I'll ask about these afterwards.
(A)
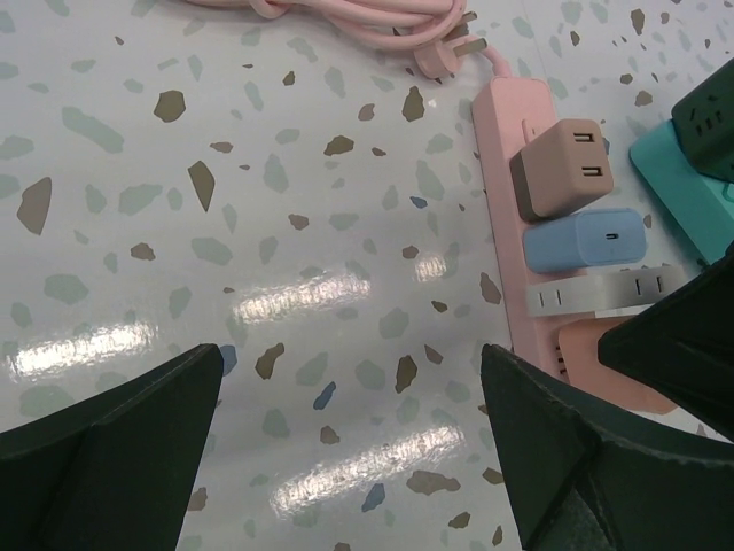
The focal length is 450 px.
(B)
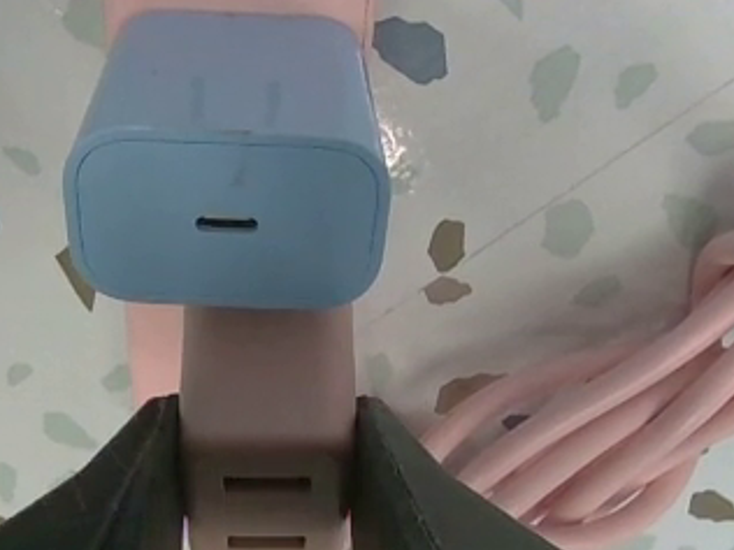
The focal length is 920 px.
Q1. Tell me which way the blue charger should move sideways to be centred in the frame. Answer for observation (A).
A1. Left.

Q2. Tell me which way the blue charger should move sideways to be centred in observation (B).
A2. Right.

